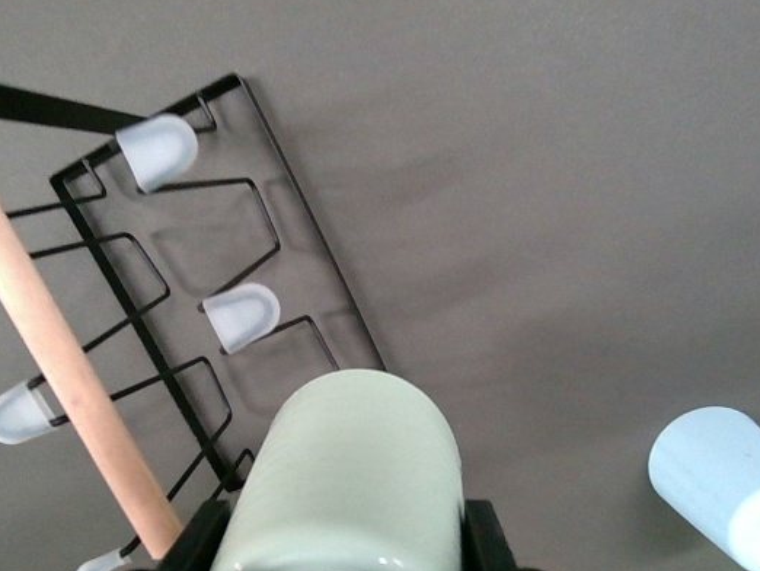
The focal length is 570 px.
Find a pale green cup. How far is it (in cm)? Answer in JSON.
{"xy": [339, 523], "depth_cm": 11.7}
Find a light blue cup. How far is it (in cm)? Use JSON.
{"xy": [743, 493], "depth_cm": 29.5}
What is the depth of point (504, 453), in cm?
37.4
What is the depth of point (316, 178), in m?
0.334
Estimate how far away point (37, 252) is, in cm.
34.4
